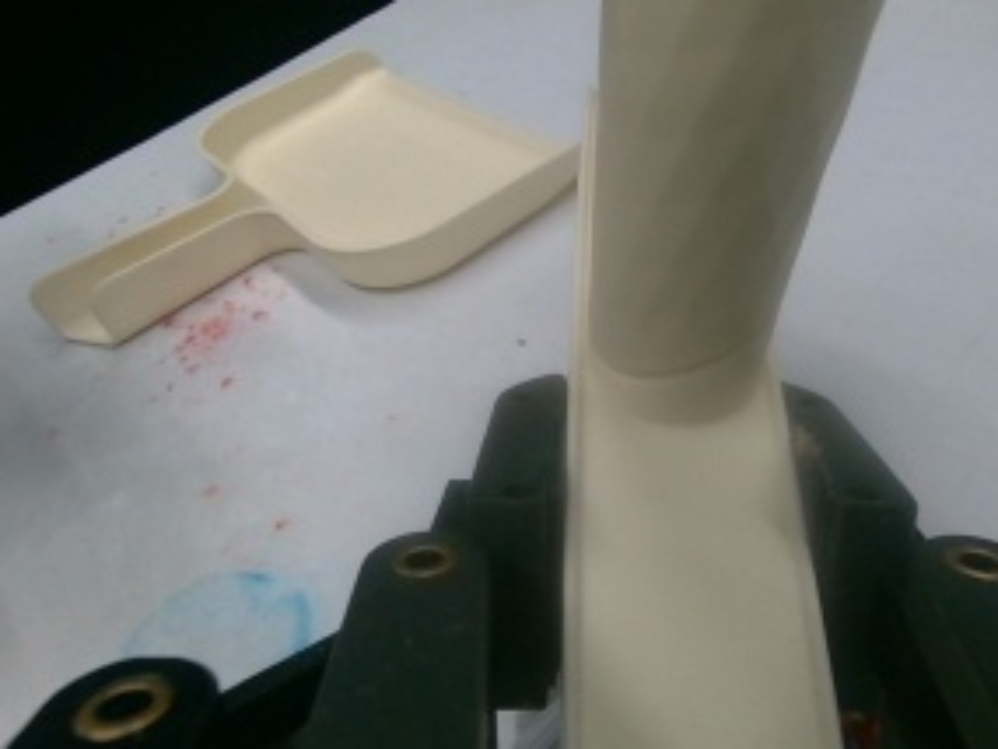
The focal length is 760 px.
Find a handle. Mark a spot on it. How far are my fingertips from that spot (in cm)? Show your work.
Where the fingertips would meet: at (657, 464), depth ≈ 11.2 cm
Handle: at (99, 299), depth ≈ 25.6 cm
Forward = object depth - fingertip depth = 25.6 - 11.2 = 14.4 cm
Right of the fingertips ≈ -17.7 cm
Down from the fingertips ≈ -4.7 cm
Distance = sqrt(forward^2 + right^2 + down^2) = sqrt(14.4^2 + (-17.7)^2 + (-4.7)^2) = 23.3 cm
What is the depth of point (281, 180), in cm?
32.4
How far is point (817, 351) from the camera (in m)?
0.204
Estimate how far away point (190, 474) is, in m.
0.218
